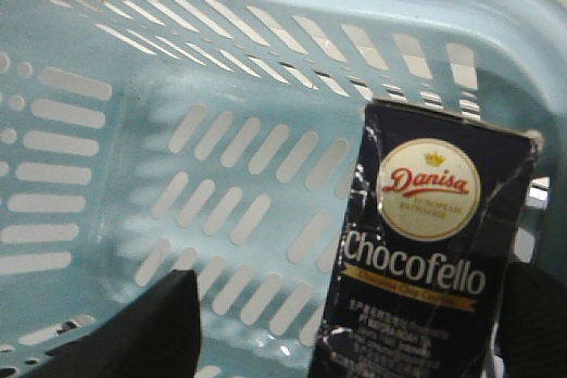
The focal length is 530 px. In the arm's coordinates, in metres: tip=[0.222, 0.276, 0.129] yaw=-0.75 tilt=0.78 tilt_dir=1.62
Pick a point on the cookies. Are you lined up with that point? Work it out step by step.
Cookies: pixel (418, 288)
Where the gripper would land if lowered straight down: (348, 306)
Offset right in the picture ≈ 0.016 m
Offset up in the picture ≈ 0.004 m
Picture right, in the arm's axes = (cos(yaw), sin(yaw)) = (cos(-0.75), sin(-0.75)) = (0.732, -0.682)
Picture up, in the arm's axes = (-sin(yaw), cos(yaw)) = (0.682, 0.732)
Move = offset right * picture right + offset up * picture up = 0.016 * (0.732, -0.682) + 0.004 * (0.682, 0.732) = (0.014, -0.008) m
Goal = tip + move = (0.222, 0.276) + (0.014, -0.008) = (0.236, 0.268) m
Length of the move = sqrt(0.014^2 + (-0.008)^2) = 0.016 m
Lined up (within 0.02 m)? 0.016 < 0.02, so yes
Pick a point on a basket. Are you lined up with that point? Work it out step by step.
Basket: pixel (163, 147)
Where the gripper would land if lowered straight down: (348, 306)
Offset right in the picture ≈ -0.201 m
Offset up in the picture ≈ 0.072 m
Picture right, in the arm's axes = (cos(yaw), sin(yaw)) = (cos(-0.75), sin(-0.75)) = (0.732, -0.682)
Picture up, in the arm's axes = (-sin(yaw), cos(yaw)) = (0.682, 0.732)
Move = offset right * picture right + offset up * picture up = -0.201 * (0.732, -0.682) + 0.072 * (0.682, 0.732) = (-0.098, 0.190) m
Goal = tip + move = (0.222, 0.276) + (-0.098, 0.190) = (0.124, 0.466) m
Length of the move = sqrt((-0.098)^2 + 0.190^2) = 0.214 m
Lined up (within 0.02 m)? 0.214 >= 0.02, so no
